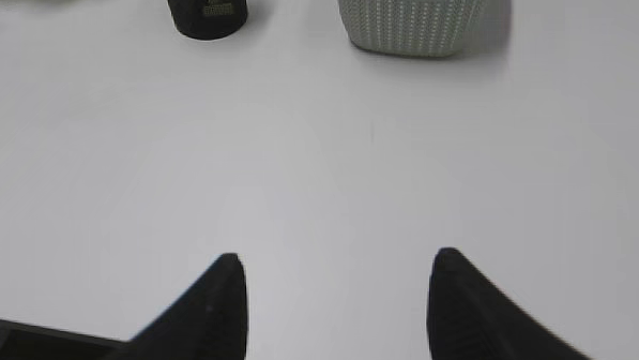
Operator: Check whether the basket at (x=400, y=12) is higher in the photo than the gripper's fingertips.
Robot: Yes.
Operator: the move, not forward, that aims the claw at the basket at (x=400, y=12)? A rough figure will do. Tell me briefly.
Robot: You'd go 0.06 meters right and 0.02 meters up.
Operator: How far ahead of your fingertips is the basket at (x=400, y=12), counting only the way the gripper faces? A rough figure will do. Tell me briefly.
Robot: Approx. 0.39 meters.
